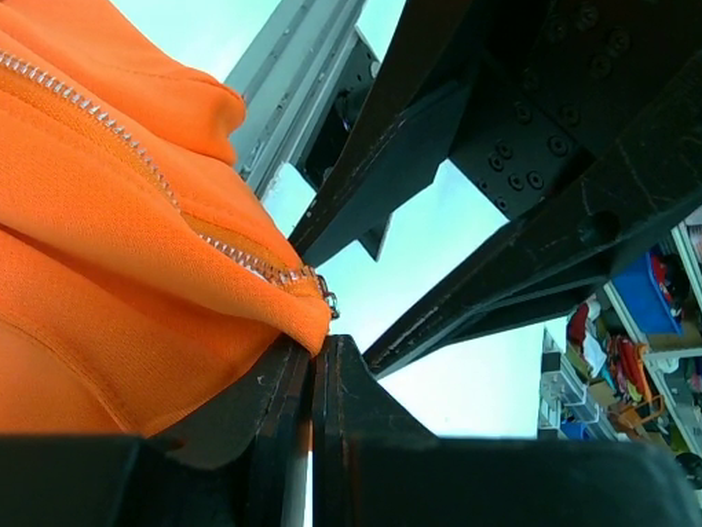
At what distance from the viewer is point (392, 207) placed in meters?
0.196

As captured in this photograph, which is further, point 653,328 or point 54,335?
point 653,328

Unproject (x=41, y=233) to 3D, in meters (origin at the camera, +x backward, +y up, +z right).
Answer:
(-0.127, 0.007, -0.075)

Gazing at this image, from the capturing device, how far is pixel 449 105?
16.6 centimetres

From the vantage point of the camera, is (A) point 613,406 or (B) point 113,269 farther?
(A) point 613,406

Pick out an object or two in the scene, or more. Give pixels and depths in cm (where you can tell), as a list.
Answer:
- zipper teeth (83, 102)
- jacket (39, 260): 13.2 cm

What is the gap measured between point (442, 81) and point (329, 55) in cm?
37.4

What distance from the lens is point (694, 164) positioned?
0.117 meters

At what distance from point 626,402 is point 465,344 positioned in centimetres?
257.7

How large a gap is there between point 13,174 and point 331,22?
0.448 meters

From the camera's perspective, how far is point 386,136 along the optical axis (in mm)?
159

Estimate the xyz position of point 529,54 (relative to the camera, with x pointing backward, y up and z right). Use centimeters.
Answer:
(-15.3, 5.8, 5.0)

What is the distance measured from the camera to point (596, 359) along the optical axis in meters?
2.618

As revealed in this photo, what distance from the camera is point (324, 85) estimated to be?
0.470 metres

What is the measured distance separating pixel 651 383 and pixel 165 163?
3.188 m

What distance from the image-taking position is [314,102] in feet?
1.495

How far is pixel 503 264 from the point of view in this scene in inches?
5.75

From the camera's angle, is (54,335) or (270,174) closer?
(54,335)
